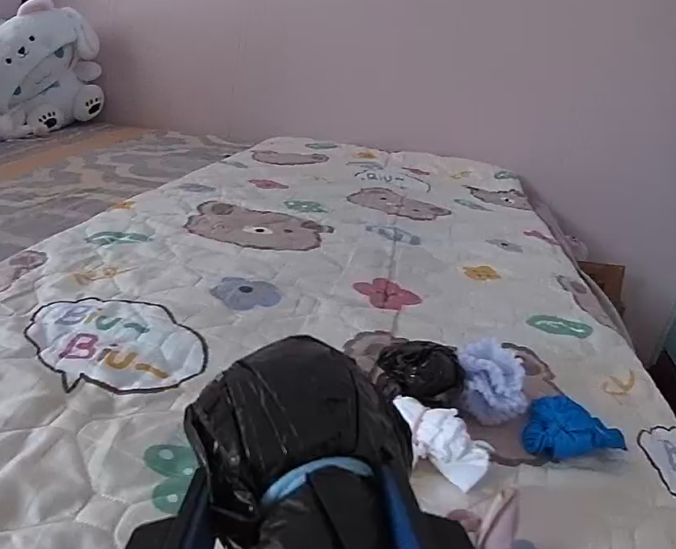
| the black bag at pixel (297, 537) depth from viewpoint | 93 mm |
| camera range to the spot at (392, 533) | 95 mm |
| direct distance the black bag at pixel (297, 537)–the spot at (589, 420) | 347 mm |
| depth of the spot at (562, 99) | 1504 mm |
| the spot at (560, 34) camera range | 1429 mm |
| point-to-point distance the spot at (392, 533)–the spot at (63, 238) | 705 mm |
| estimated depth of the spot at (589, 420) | 358 mm |
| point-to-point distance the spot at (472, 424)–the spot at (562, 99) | 1484 mm |
